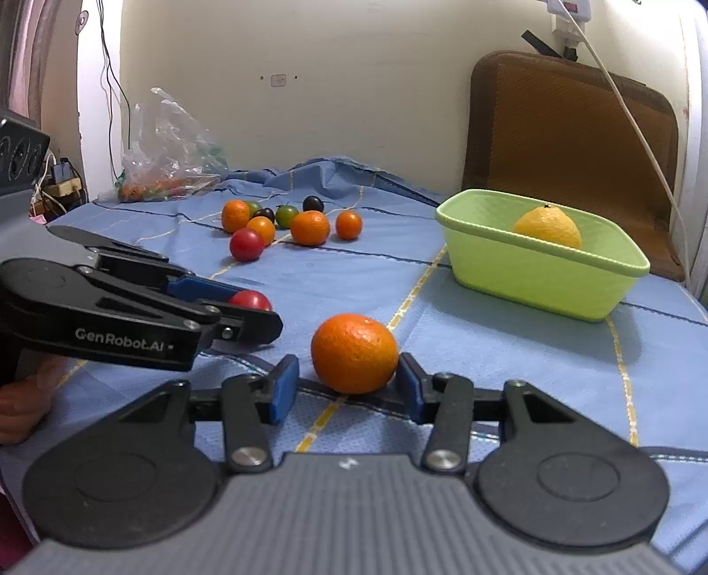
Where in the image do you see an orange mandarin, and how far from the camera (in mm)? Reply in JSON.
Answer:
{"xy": [354, 353], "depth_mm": 139}

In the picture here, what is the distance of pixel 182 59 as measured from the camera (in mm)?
576

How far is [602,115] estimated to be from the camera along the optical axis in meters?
0.336

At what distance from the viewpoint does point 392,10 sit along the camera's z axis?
40.5 centimetres

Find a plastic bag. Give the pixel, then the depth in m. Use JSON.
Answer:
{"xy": [168, 155], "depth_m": 0.544}

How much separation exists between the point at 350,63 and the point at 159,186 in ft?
1.399

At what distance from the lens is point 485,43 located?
1.248ft

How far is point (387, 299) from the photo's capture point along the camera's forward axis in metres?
0.232

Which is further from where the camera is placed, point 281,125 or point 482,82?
point 281,125

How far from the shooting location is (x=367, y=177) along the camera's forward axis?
1.806 feet

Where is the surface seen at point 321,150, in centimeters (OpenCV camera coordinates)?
(-4.7, -24.8, 57.6)

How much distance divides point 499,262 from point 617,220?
0.390 meters

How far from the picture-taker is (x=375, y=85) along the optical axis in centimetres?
48.4

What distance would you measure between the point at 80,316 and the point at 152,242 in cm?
30.4

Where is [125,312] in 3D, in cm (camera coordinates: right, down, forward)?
(-7.5, 1.0, 9.4)

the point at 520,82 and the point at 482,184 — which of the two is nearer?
the point at 520,82

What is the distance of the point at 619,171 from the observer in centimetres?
36.4

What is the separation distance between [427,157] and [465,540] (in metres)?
0.549

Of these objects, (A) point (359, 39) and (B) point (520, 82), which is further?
(A) point (359, 39)
